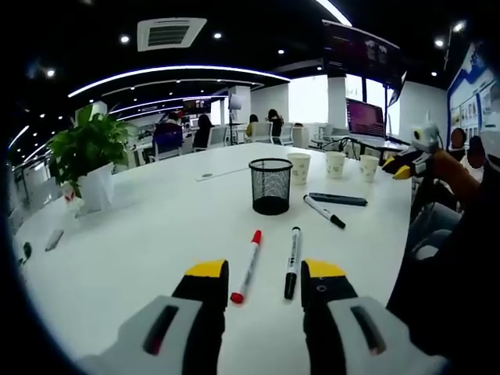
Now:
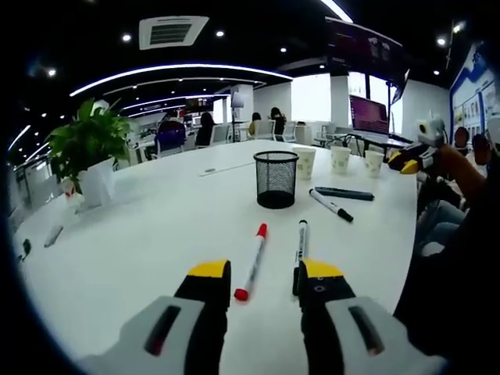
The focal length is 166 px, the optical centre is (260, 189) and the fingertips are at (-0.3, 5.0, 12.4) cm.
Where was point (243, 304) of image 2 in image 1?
[238, 306]
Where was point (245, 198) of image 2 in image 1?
[241, 203]
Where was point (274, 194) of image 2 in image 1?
[269, 200]
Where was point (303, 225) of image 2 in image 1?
[296, 232]
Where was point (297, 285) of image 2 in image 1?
[288, 290]
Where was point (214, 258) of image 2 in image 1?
[211, 258]
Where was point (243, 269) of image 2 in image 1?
[238, 273]
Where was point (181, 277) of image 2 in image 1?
[179, 278]
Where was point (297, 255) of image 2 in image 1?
[289, 261]
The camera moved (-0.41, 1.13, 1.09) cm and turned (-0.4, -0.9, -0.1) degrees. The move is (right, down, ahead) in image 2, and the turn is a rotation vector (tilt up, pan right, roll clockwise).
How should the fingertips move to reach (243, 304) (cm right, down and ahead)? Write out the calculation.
Same point in image 1: (238, 306)
Lens distortion: too large to triangulate
Depth ≈ 14.3 cm
Right of the camera ≈ -1.8 cm
Down from the camera ≈ 12.0 cm
From the fingertips = (right, down, depth) - fingertips = (-1.8, 12.0, 14.3) - (-0.3, 5.0, 12.4) = (-1.5, 7.0, 1.9) cm
Between the fingers? no
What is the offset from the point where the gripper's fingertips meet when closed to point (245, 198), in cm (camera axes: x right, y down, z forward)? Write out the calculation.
Same point in image 1: (241, 203)
Lens distortion: small
With the camera's turn undone = (241, 203) rotated by (0.4, 0.9, 0.1) degrees = (244, 202)
Disparity in y = 202 - 198 = 4 px, too small to triangulate
Depth ≈ 37.4 cm
Right of the camera ≈ -3.3 cm
Down from the camera ≈ 1.9 cm
From the fingertips = (right, down, depth) - fingertips = (-3.3, 1.9, 37.4) - (-0.3, 5.0, 12.4) = (-3.0, -3.1, 25.0) cm
Between the fingers? no
